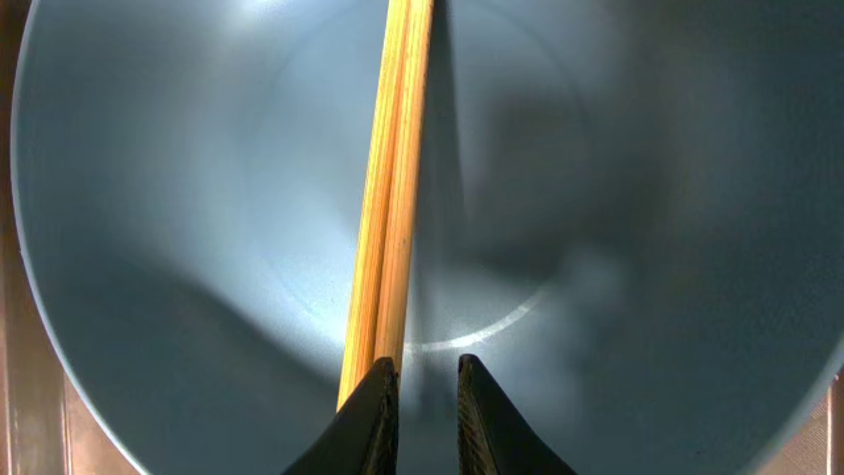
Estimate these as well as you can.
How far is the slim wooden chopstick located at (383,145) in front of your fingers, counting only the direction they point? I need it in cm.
3.9 cm along the approach axis.
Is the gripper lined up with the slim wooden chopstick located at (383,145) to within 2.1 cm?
no
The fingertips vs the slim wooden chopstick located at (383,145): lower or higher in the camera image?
In the camera image, the fingertips appear lower than the slim wooden chopstick located at (383,145).
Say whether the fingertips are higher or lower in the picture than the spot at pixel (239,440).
In the picture, the fingertips appear higher than the spot at pixel (239,440).
